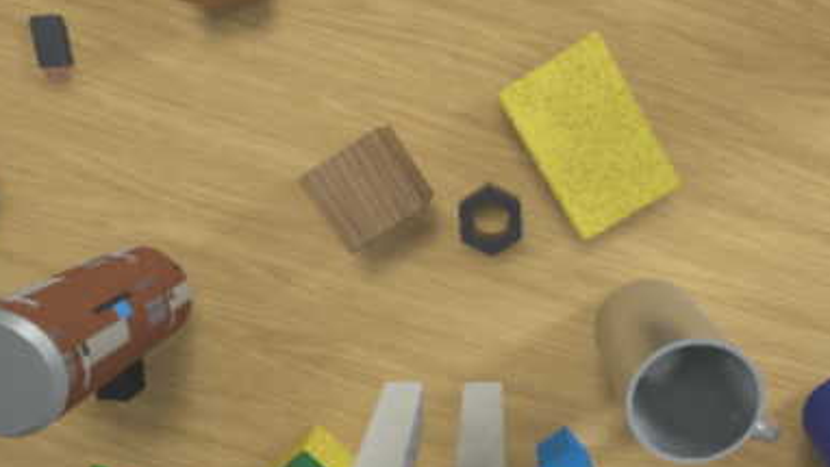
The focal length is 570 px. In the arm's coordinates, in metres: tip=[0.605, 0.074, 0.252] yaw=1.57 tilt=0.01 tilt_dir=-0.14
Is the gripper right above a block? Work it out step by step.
Block: at (368, 187)
Where the gripper would land: (476, 202)
Gap right in the picture ≈ -0.058 m
Gap up in the picture ≈ 0.013 m
Picture right, in the arm's axes = (cos(yaw), sin(yaw)) = (cos(1.57), sin(1.57)) = (0.001, 1.000)
Picture up, in the arm's axes = (-sin(yaw), cos(yaw)) = (-1.000, 0.001)
Move = gap right · picture right + gap up · picture up = -0.058 · (0.001, 1.000) + 0.013 · (-1.000, 0.001) = (-0.013, -0.058) m
New position = tip + move = (0.605, 0.074) + (-0.013, -0.058) = (0.592, 0.016) m
Length of the move = √((-0.013)² + (-0.058)²) = 0.059 m
Lined up (within 0.02 m)? 0.059 ≥ 0.02, so no
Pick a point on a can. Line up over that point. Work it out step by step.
Can: at (55, 339)
Where the gripper would land: (476, 202)
Gap right in the picture ≈ -0.194 m
Gap up in the picture ≈ -0.049 m
Picture right, in the arm's axes = (cos(yaw), sin(yaw)) = (cos(1.57), sin(1.57)) = (0.001, 1.000)
Picture up, in the arm's axes = (-sin(yaw), cos(yaw)) = (-1.000, 0.001)
Move = gap right · picture right + gap up · picture up = -0.194 · (0.001, 1.000) + (-0.049) · (-1.000, 0.001) = (0.049, -0.194) m
New position = tip + move = (0.605, 0.074) + (0.049, -0.194) = (0.654, -0.120) m
Length of the move = √(0.049² + (-0.194)²) = 0.200 m
Lined up before the move (within 0.02 m)? 0.200 ≥ 0.02, so no
